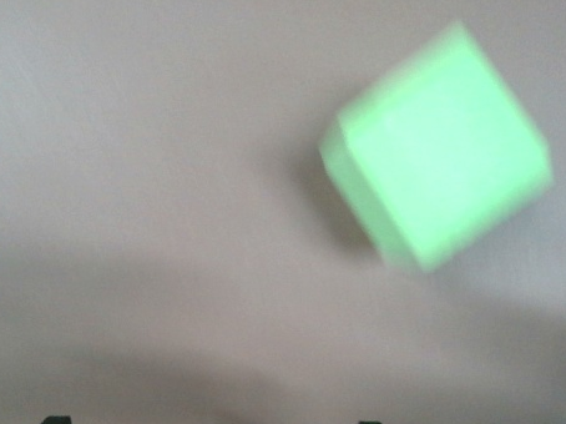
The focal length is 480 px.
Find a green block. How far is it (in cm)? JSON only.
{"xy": [434, 156], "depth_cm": 17.8}
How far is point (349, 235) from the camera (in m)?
0.240
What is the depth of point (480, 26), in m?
0.234
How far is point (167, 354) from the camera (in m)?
0.246
